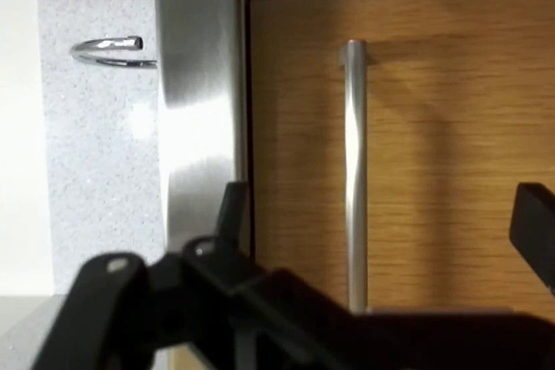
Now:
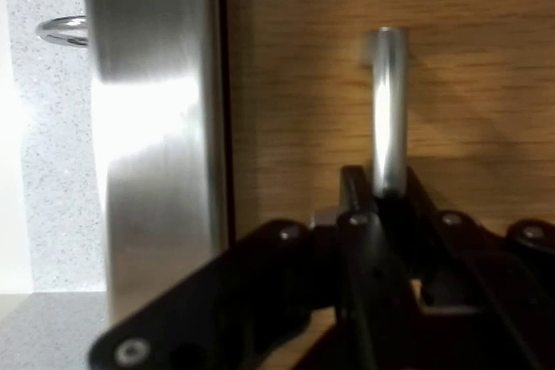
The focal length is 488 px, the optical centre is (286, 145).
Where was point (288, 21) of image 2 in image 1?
[286, 40]
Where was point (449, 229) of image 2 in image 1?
on the gripper
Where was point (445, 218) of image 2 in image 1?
on the gripper
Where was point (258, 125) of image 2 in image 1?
[265, 111]
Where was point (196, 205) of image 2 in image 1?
[223, 162]
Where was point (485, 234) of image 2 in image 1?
on the gripper
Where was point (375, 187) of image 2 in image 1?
moved
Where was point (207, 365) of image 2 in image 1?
on the gripper
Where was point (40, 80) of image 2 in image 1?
[67, 97]
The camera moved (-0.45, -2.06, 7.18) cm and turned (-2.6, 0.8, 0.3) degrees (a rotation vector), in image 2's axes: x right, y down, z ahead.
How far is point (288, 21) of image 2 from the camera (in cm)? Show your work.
Match in image 1: (286, 40)
Lens distortion: small
With the camera's turn undone = (286, 40) rotated by (2.6, -0.8, -0.3) degrees = (279, 17)
Parallax in x = 279 - 288 = -9 px, too small to triangulate
Depth by eye ~ 15.9 cm
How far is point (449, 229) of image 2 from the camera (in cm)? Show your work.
Match in image 1: it moves with the camera, so can't triangulate
Depth by eye ~ 12.3 cm
